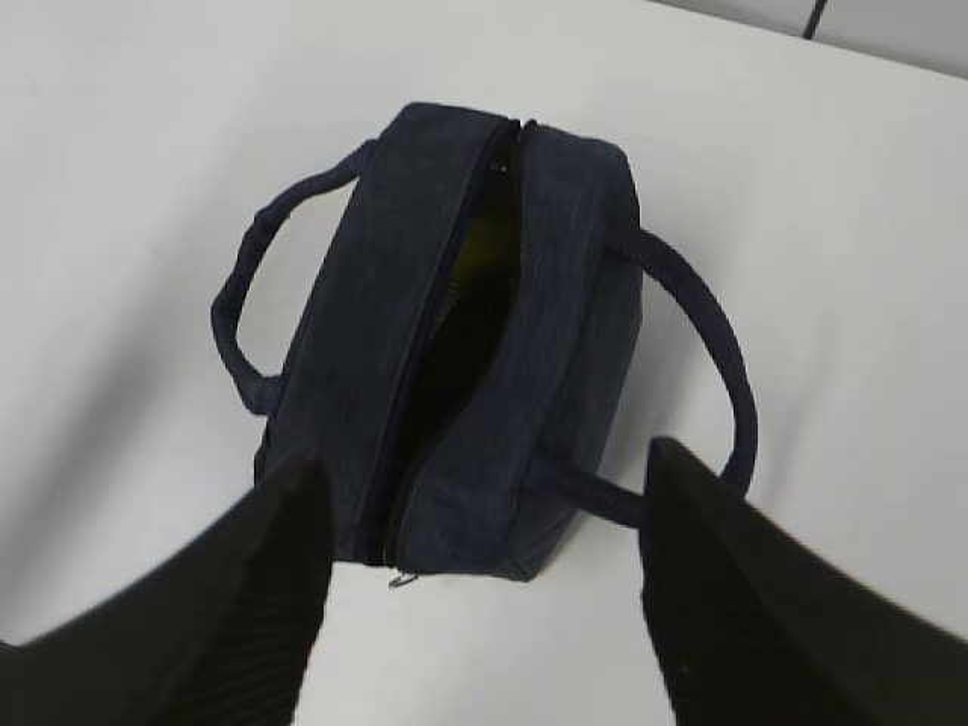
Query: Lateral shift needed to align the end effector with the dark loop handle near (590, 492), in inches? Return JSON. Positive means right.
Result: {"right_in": 1.9}
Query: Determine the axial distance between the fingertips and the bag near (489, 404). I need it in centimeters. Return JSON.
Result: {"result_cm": 16.0}
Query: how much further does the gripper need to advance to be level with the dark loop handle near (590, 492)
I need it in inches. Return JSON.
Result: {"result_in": 5.9}
